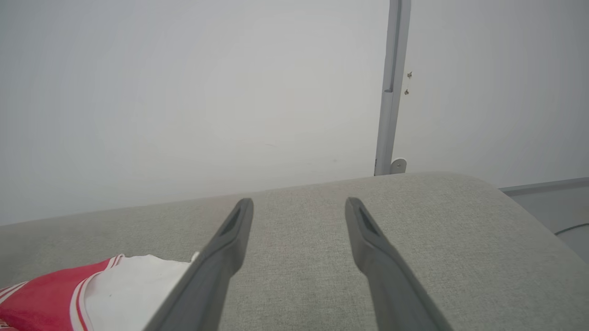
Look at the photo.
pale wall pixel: (184, 92)
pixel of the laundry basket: no laundry basket visible
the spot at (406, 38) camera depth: 476 mm
